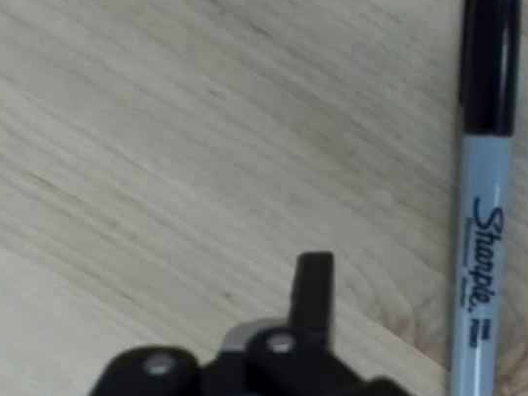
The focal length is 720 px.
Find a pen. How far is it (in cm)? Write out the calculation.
Pixel: (483, 250)
Edge pixels: (458, 180), (509, 183)
Size in pixels = √((509 − 458)² + (183 − 180)²) = 51 px
Physical size ≈ 1.3 cm
Depth = focal length × physical size ÷ size in pixels = 720 × 1.3 ÷ 51 = 18.4 cm
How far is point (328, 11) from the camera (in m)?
0.189
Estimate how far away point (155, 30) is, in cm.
19.5
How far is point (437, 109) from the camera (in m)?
0.188
